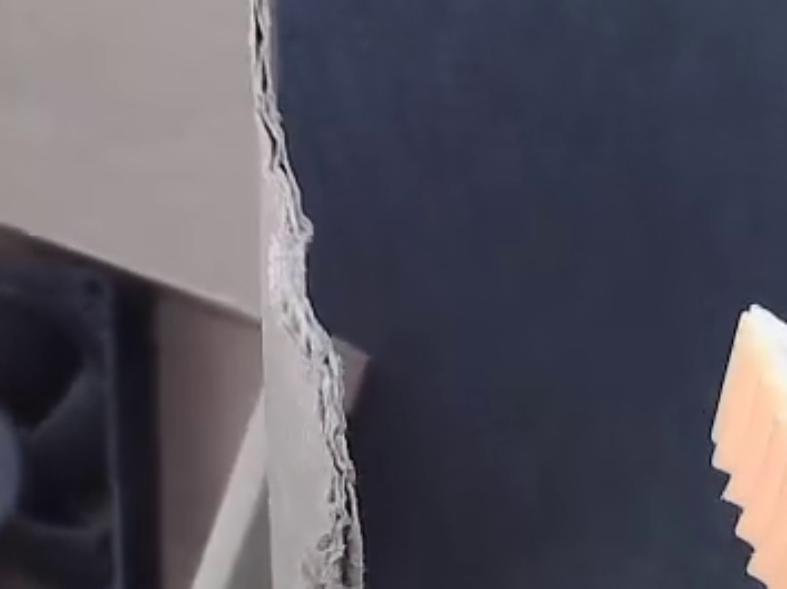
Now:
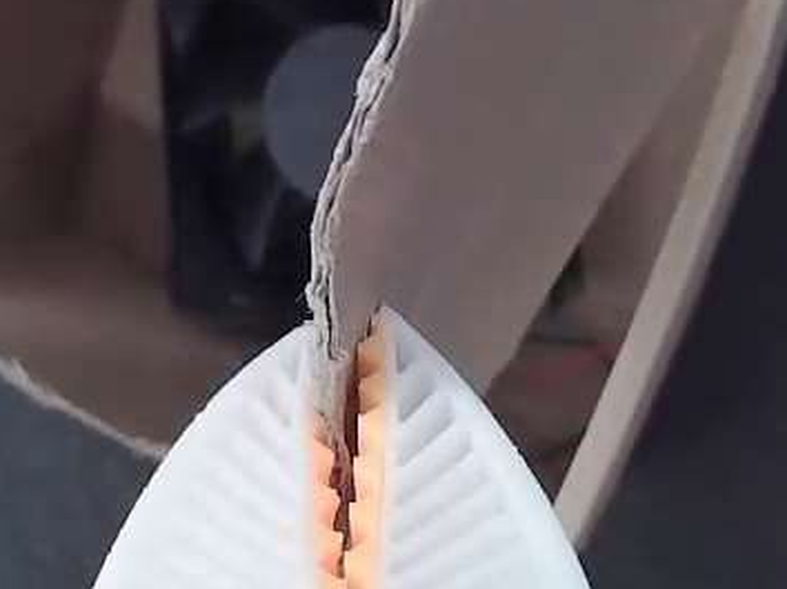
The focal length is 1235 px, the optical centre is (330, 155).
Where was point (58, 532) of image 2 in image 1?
out of view
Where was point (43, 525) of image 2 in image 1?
out of view
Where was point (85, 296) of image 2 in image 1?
out of view
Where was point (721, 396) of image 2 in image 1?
out of view
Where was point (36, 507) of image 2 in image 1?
out of view
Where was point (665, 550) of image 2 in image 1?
out of view
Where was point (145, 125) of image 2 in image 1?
out of view
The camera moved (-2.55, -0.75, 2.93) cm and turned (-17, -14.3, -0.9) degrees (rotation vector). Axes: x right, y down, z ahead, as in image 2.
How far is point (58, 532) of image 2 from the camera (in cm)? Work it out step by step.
Match in image 1: out of view, so can't triangulate
Depth ≈ 34.8 cm
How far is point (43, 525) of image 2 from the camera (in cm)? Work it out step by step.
Match in image 1: out of view, so can't triangulate
Depth ≈ 35.1 cm
